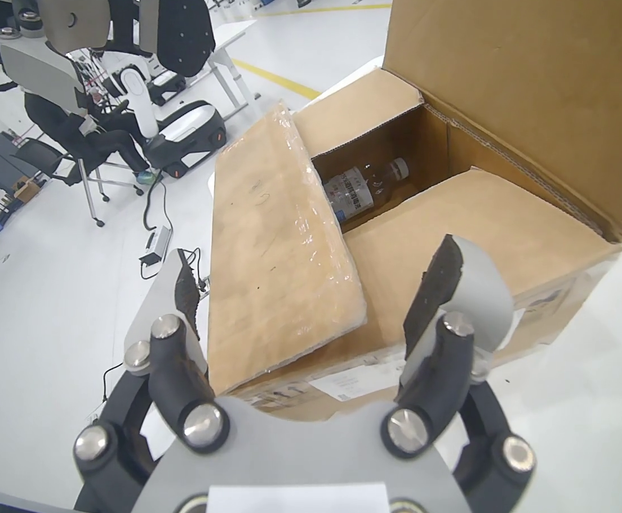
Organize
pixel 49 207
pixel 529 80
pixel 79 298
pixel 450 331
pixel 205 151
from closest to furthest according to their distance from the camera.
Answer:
pixel 450 331 → pixel 529 80 → pixel 79 298 → pixel 205 151 → pixel 49 207

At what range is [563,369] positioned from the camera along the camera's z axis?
0.726ft

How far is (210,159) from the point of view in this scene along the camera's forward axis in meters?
2.121

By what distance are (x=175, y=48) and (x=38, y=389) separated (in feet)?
7.133

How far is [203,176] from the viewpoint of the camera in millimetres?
2005

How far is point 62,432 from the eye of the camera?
1250 millimetres

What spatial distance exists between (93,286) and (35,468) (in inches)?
41.97

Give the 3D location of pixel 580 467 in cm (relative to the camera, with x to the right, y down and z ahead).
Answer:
(20.4, 16.1, 18.6)

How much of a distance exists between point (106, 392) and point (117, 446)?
1.675 m

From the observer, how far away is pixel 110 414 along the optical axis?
0.074 meters

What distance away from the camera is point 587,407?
0.660ft

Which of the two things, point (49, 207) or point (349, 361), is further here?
point (49, 207)

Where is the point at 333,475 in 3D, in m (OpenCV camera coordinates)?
(0.004, 0.044, 0.054)

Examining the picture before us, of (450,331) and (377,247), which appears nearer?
(450,331)

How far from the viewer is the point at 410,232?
0.189 metres

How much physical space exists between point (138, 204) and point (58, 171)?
0.652m

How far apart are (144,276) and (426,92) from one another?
1.854 m

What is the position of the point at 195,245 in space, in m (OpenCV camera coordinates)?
(-0.691, -0.063, 1.583)

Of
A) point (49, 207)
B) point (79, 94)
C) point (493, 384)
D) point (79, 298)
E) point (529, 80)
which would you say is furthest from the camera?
point (49, 207)

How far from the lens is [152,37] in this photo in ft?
0.585

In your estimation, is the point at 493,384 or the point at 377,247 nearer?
the point at 377,247

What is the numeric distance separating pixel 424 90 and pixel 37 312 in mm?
2834

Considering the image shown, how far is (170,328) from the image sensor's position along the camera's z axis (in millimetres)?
80
